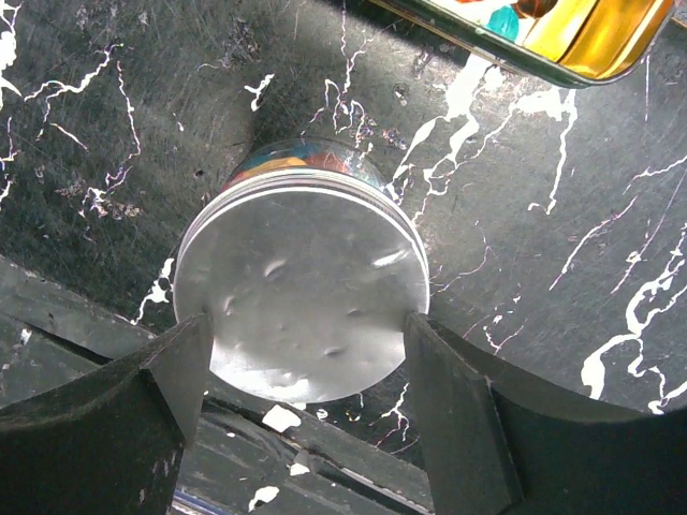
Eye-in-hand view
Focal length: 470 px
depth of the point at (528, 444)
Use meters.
0.067 meters

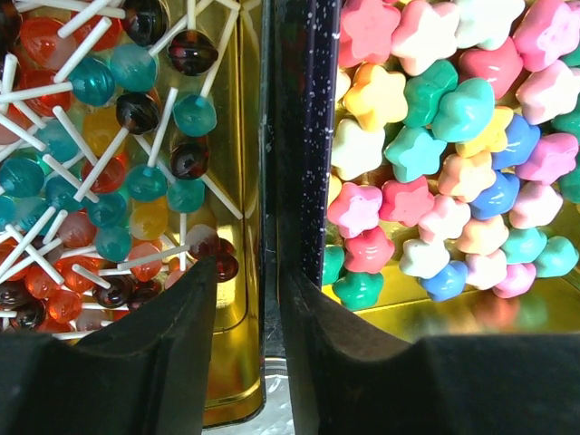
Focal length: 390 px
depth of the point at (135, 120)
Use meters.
0.118 meters

